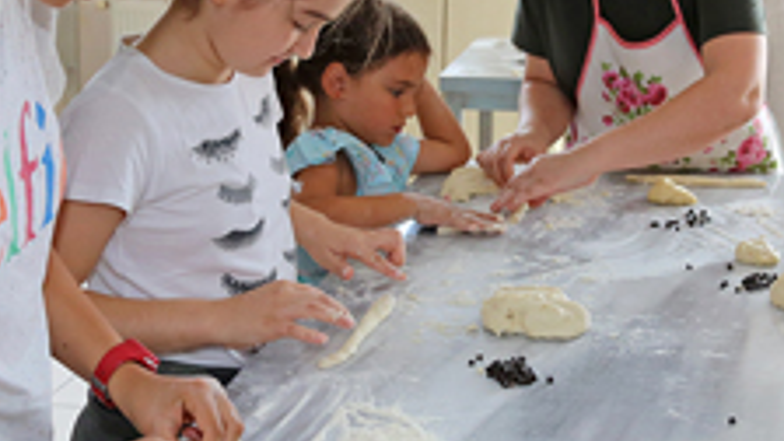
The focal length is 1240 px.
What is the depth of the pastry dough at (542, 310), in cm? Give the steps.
Edge pixels: (480, 310), (589, 315)
True size ≈ 13.5 cm
Size in pixels = sqrt((589 - 480)^2 + (315 - 310)^2) = 109 px
Distance from the camera = focal length * true size / size in pixels = 1240 * 13.5 / 109 = 153.6 cm
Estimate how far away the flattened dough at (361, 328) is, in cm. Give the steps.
Edge pixels: (394, 294), (326, 369)
True size ≈ 12.6 cm
Size in pixels = sqrt((394 - 326)^2 + (369 - 294)^2) = 101 px
Distance from the camera = focal length * true size / size in pixels = 1240 * 12.6 / 101 = 154.7 cm
